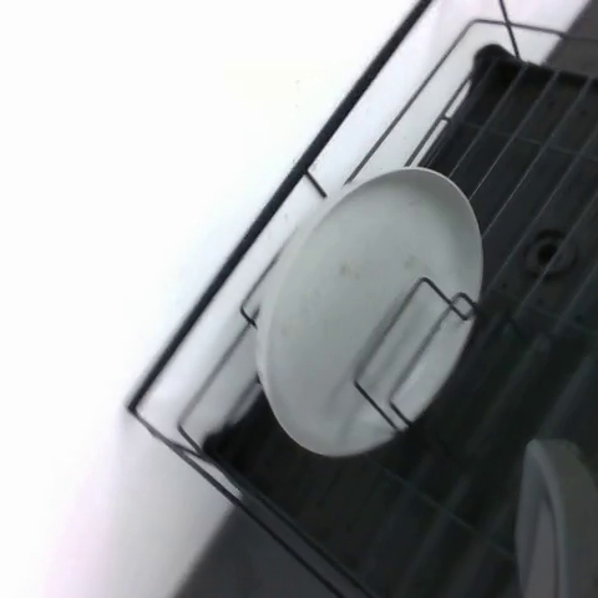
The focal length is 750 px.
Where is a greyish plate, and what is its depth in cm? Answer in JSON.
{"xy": [366, 312], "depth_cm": 48.9}
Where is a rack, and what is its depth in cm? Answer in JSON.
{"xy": [596, 137], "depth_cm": 63.1}
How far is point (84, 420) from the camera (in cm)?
48.2
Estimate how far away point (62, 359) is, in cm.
45.2
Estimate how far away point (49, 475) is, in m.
0.479
